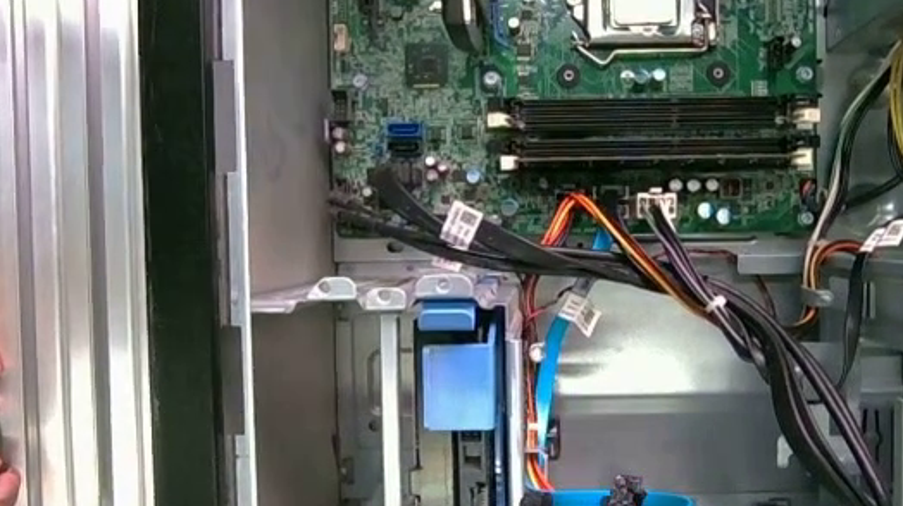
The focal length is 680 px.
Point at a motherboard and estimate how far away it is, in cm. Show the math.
Location: (569, 11)
Endpoints: (331, 36), (814, 36)
Span in pixels = 814 - 331 = 483 px
True span ≈ 24.3 cm
Depth = focal length · true span / span in pixels = 680 · 24.3 / 483 = 34.2 cm
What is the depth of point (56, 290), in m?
0.369
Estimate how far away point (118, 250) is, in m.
0.369
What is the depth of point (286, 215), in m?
0.285
